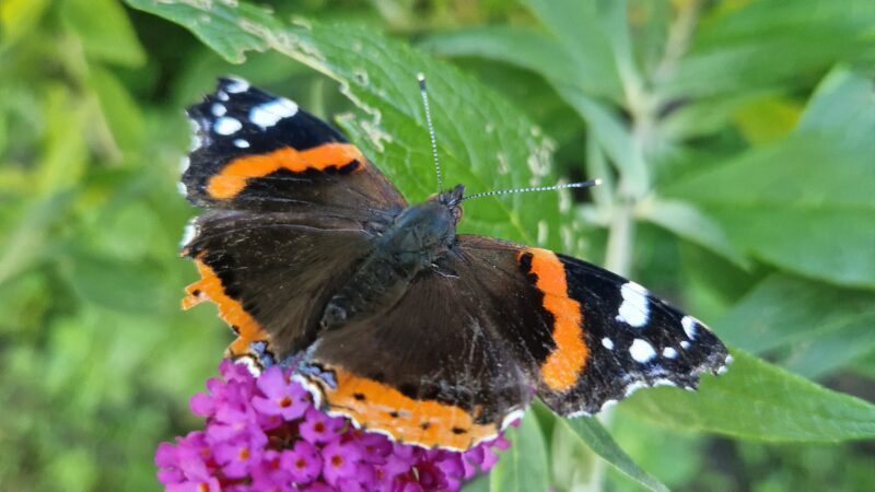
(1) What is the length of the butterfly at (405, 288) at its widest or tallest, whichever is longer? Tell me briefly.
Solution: Around 0.054 m long.
